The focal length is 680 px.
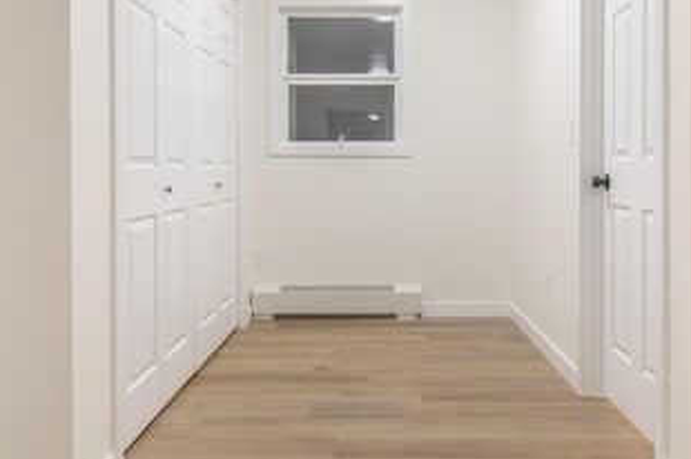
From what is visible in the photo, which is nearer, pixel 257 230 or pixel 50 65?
pixel 50 65

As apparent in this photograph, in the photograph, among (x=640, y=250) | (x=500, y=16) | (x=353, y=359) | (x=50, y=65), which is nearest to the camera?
(x=50, y=65)

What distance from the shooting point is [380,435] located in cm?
263

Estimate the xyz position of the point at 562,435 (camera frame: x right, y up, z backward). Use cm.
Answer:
(83, -78, -260)

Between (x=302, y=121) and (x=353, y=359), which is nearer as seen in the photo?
(x=353, y=359)

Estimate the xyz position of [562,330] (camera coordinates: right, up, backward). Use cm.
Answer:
(109, -50, -339)

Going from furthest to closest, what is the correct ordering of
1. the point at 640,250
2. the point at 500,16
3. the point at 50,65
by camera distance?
1. the point at 500,16
2. the point at 640,250
3. the point at 50,65

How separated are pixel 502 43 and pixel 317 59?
1325 millimetres

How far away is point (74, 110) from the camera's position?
1.93 m

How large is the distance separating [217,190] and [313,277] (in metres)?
1.16

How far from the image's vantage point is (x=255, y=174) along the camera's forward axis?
4.77m

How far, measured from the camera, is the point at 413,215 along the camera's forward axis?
15.6 ft

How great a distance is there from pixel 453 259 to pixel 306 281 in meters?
1.05

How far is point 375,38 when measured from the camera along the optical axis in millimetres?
4803

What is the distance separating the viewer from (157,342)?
2831 millimetres

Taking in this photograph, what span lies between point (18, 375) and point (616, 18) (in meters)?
2.60

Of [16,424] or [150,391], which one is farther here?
[150,391]

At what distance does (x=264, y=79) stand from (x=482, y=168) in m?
1.67

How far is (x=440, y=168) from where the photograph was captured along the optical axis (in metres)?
4.73

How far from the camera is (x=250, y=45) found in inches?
183

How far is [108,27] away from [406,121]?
9.23 feet

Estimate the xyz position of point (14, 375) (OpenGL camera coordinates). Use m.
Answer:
(-0.93, -0.41, -1.97)

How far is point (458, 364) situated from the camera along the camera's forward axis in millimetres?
3606
